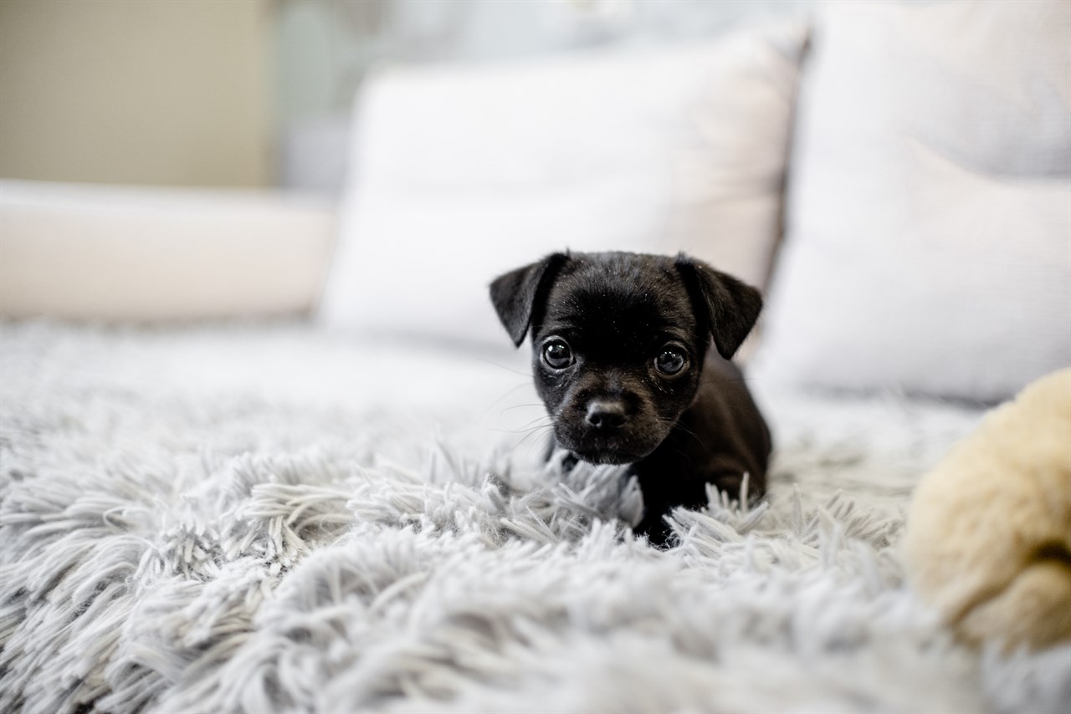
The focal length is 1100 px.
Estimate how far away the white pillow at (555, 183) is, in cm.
63.5
